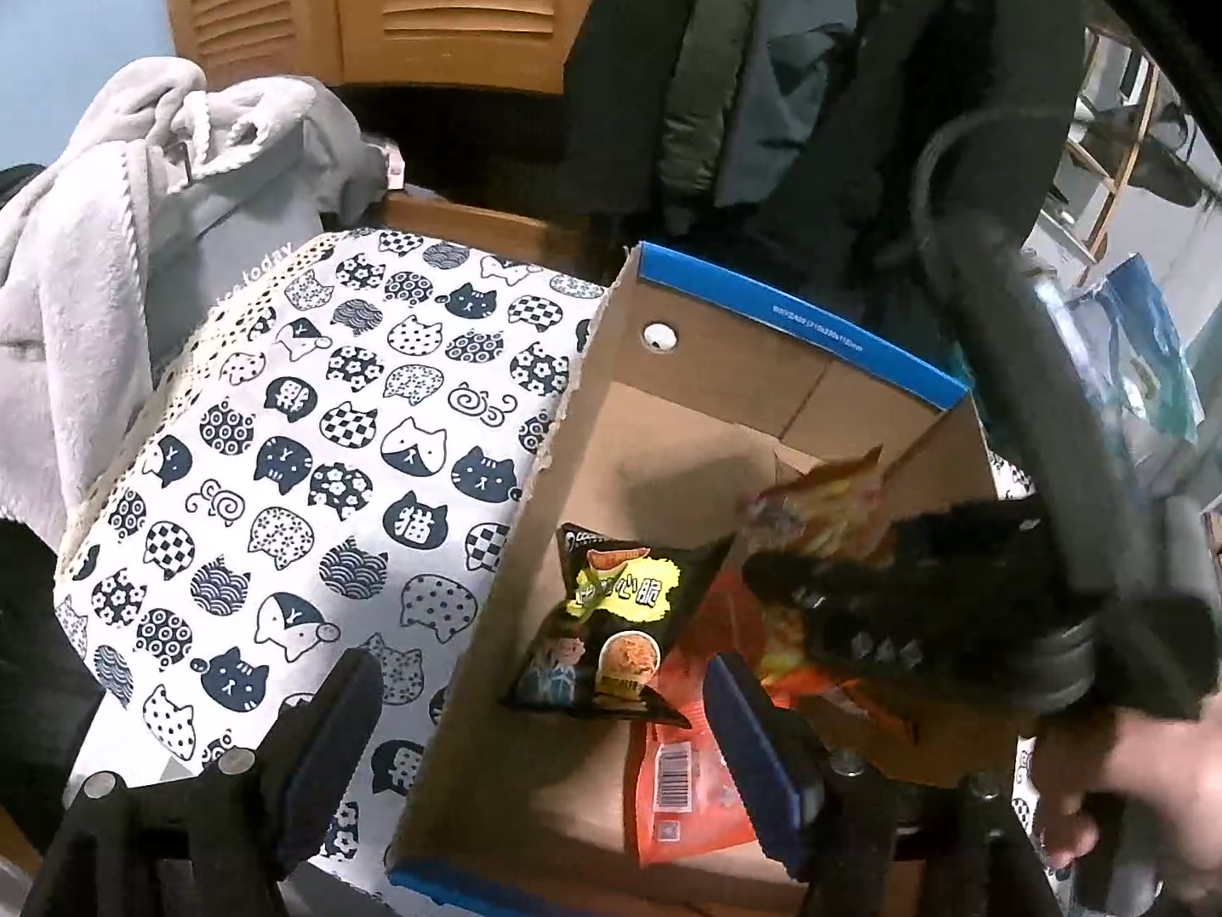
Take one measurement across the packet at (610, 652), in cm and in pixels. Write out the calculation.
Physical span ≈ 7.9 cm
Opposite edges: (595, 717), (636, 542)
Apparent span = √((636 − 595)² + (717 − 542)²) = 180 px
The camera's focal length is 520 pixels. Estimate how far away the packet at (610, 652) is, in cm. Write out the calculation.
Depth = focal length × physical span ÷ apparent span = 520 × 7.9 ÷ 180 = 22.8 cm
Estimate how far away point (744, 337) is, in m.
0.281
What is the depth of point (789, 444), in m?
0.333
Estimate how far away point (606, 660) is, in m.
0.208
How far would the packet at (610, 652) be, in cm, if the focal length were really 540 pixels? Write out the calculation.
Depth = focal length × physical span ÷ apparent span = 540 × 7.9 ÷ 180 = 23.7 cm
